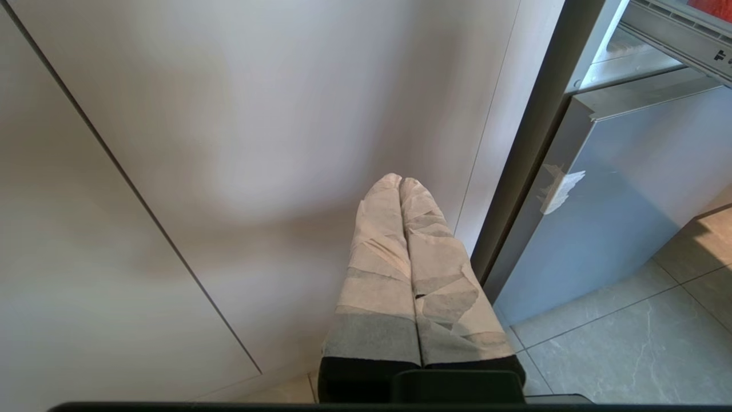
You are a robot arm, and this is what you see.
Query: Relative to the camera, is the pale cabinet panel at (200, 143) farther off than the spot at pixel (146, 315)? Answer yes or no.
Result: No.
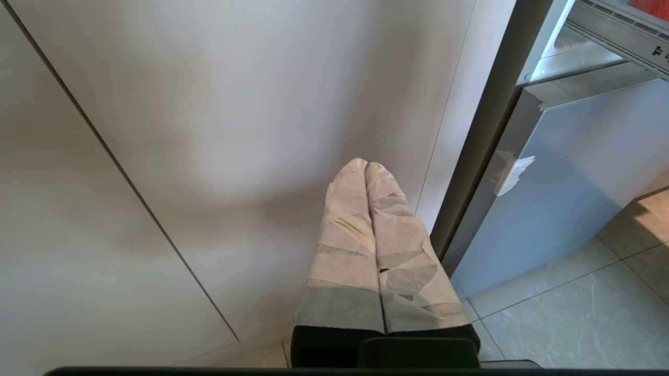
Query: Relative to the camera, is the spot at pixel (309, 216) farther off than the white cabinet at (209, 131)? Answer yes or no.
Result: Yes.
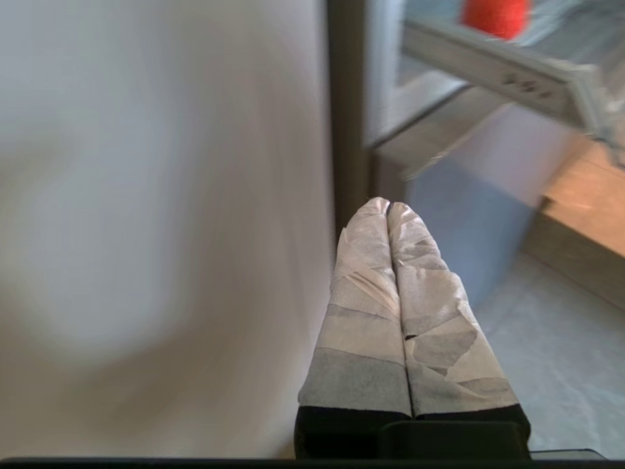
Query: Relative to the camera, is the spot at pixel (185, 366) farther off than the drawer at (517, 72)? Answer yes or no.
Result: Yes.
